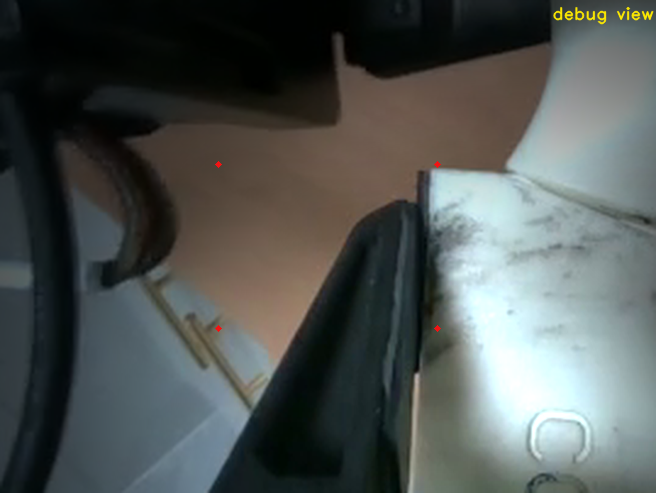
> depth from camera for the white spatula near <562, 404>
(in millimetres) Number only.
114
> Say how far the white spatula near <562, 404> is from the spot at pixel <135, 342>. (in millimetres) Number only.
1218
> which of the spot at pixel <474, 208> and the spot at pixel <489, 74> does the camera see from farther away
spot at pixel <489, 74>
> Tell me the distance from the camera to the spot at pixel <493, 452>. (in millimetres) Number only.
115
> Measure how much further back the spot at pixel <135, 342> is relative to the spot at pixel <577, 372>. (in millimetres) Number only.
1170
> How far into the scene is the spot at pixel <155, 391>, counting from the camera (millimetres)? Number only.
1343
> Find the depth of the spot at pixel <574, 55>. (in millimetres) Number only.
130
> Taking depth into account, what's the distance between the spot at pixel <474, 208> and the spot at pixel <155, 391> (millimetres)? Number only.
1272
